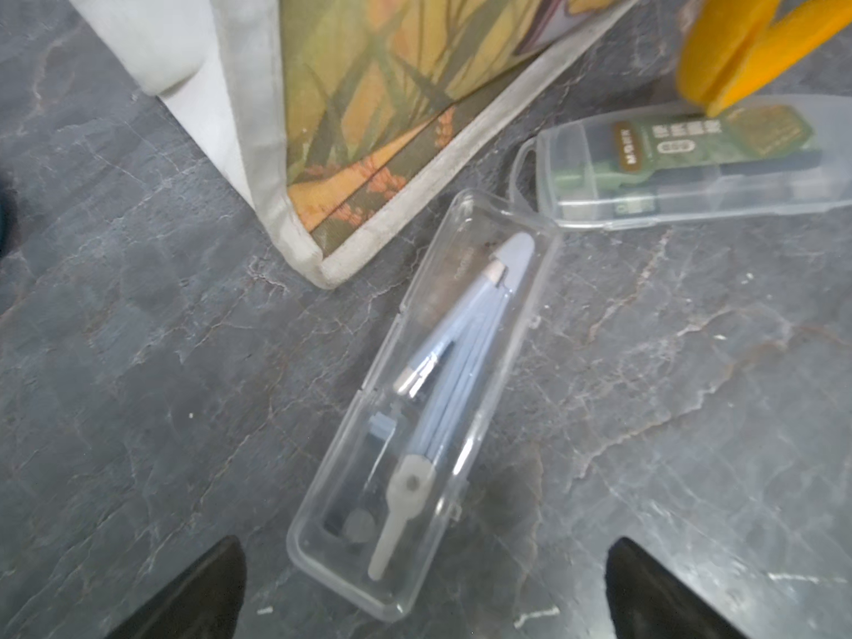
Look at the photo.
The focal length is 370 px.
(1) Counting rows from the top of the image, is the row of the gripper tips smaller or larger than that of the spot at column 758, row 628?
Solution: smaller
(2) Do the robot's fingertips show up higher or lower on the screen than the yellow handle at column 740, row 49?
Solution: lower
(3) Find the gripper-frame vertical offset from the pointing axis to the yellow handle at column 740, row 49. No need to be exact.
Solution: 11 centimeters up
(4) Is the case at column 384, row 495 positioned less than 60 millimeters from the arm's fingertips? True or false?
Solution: true
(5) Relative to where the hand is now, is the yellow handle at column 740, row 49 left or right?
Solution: right
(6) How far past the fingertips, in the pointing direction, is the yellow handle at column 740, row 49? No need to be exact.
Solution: 6 centimeters
